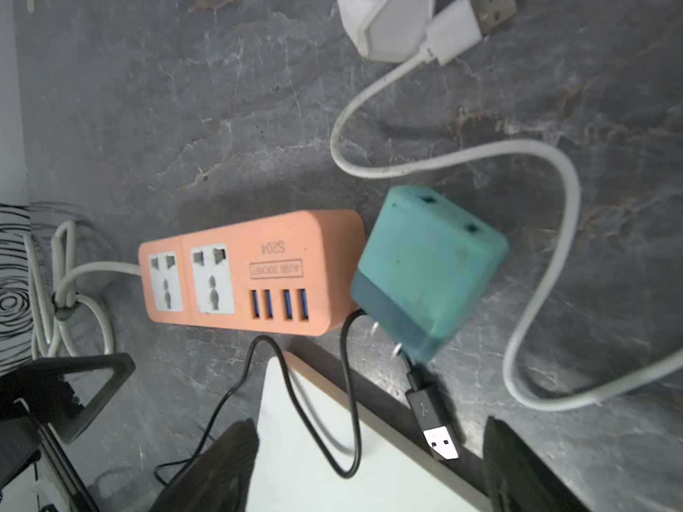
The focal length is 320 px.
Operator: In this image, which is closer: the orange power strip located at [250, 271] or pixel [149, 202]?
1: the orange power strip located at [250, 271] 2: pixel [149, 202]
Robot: 1
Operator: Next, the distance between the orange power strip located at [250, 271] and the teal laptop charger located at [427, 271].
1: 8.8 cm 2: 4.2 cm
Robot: 1
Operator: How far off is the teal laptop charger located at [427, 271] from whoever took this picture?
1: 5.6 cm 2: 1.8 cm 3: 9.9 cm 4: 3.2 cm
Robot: 3
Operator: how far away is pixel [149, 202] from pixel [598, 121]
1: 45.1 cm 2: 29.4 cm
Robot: 2
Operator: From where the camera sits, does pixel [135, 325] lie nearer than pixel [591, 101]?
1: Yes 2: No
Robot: 2
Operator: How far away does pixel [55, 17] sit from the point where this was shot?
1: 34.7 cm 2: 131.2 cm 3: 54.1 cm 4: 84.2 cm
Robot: 1
